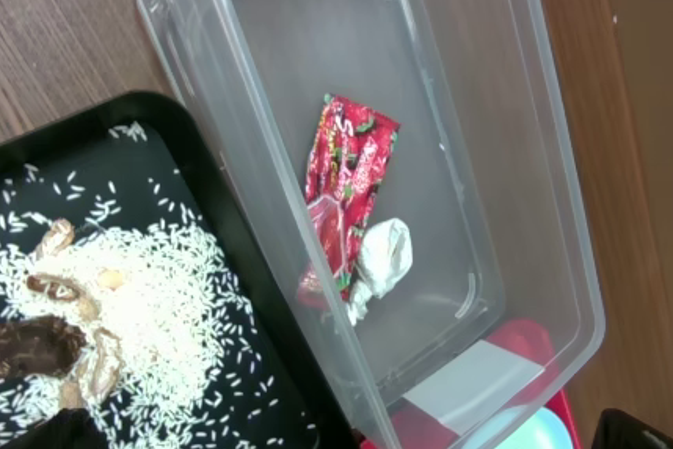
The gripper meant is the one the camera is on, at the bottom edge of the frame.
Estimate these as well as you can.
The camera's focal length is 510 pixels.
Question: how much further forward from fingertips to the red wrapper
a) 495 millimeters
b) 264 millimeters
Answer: b)

